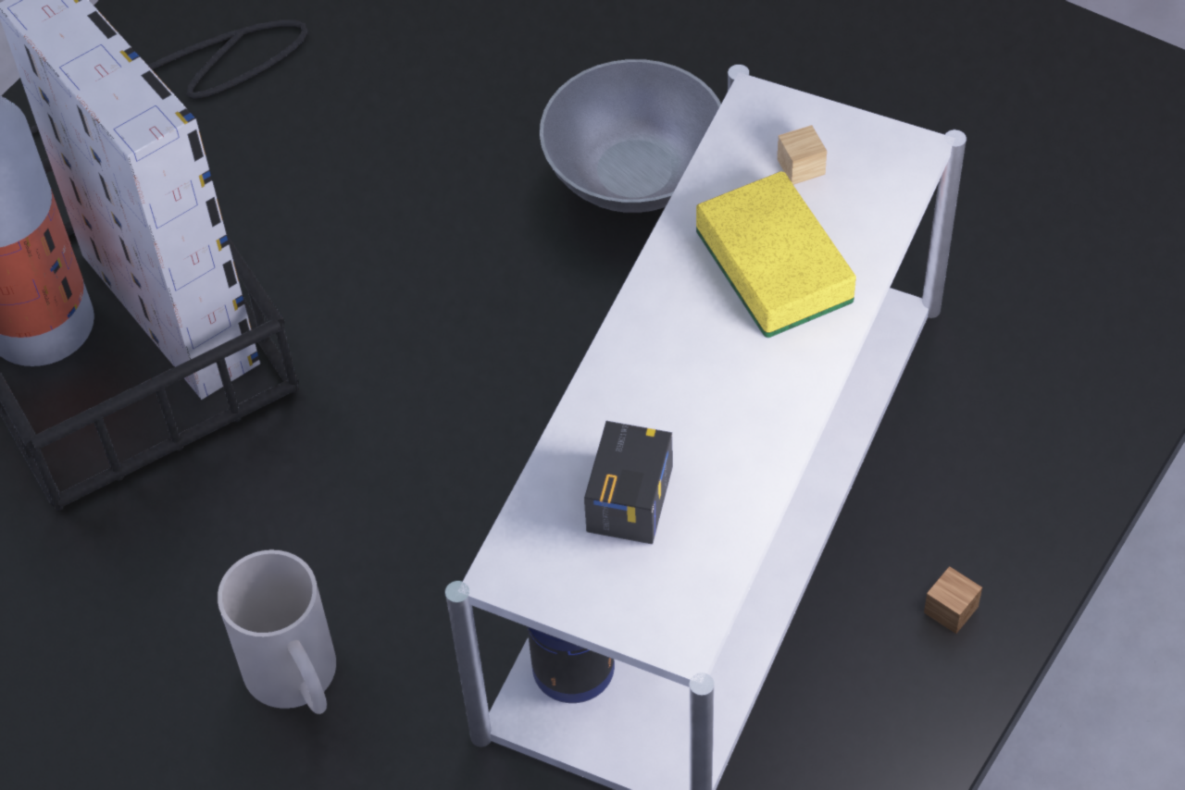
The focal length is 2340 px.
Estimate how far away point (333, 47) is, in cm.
209.2
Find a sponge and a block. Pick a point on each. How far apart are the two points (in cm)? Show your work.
Sponge: pixel (775, 254), depth ~ 163.5 cm
Block: pixel (802, 154), depth ~ 169.0 cm
Offset across the image ~ 7.9 cm
Depth offset = 169.0 - 163.5 = 5.5 cm
Total distance = sqrt(offset across the image**2 + depth offset**2) = sqrt(7.9**2 + 5.5**2) = 9.6 cm
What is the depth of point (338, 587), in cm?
177.7
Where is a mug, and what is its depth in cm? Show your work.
Location: (272, 606)
Edges: (232, 647), (326, 622)
Apparent size = sqrt((326 - 232)**2 + (647 - 622)**2) = 97 px
Physical size ~ 6.8 cm
Distance from the camera = focal length * physical size / apparent size = 2340 * 6.8 / 97 = 164.0 cm
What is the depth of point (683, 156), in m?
1.997
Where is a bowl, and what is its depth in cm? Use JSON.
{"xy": [627, 132], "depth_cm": 201.6}
